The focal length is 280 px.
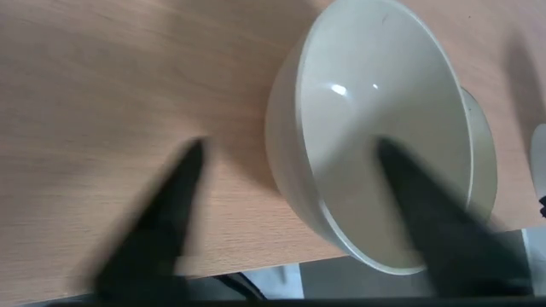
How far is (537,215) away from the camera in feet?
1.153

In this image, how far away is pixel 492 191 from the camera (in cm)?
26.0

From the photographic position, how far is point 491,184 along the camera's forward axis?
0.861 feet
